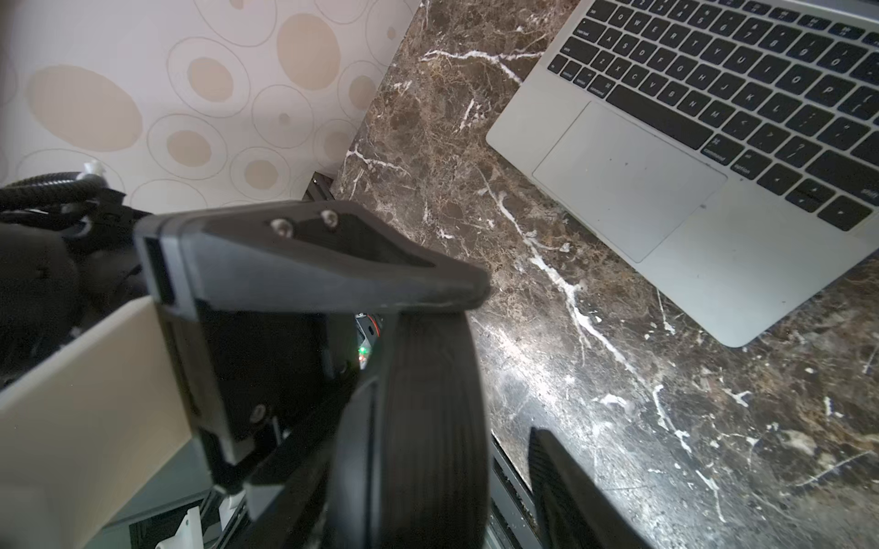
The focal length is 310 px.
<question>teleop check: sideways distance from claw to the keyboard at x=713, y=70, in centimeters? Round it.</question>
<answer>22 cm right</answer>
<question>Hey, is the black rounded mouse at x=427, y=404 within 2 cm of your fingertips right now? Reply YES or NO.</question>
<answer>NO</answer>
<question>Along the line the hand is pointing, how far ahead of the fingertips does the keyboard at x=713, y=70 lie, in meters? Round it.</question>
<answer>0.23 m</answer>
